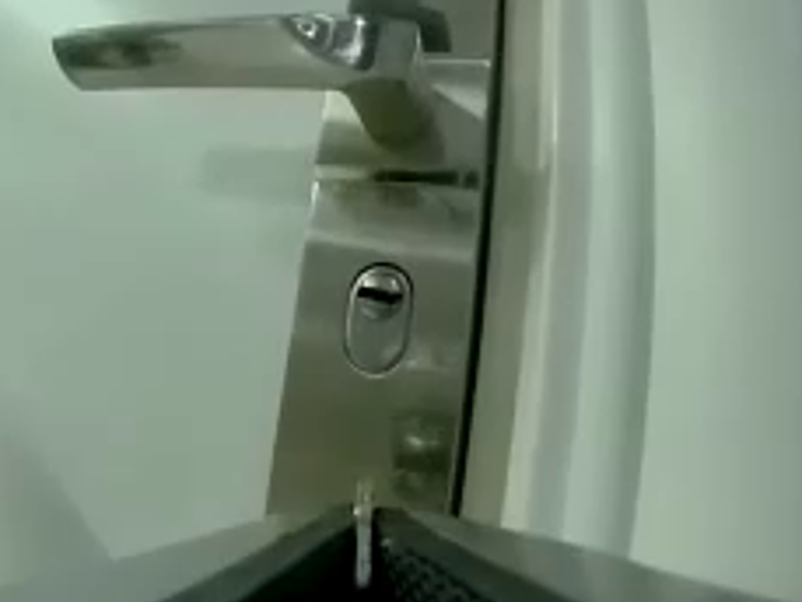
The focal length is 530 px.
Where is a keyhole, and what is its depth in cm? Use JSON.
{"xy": [379, 309], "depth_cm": 18.8}
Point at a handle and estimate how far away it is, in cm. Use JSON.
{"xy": [239, 47], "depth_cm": 15.7}
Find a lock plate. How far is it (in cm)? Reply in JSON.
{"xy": [372, 418], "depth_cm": 18.1}
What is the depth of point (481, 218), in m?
0.19
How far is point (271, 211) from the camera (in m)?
0.22
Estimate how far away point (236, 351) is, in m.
0.21
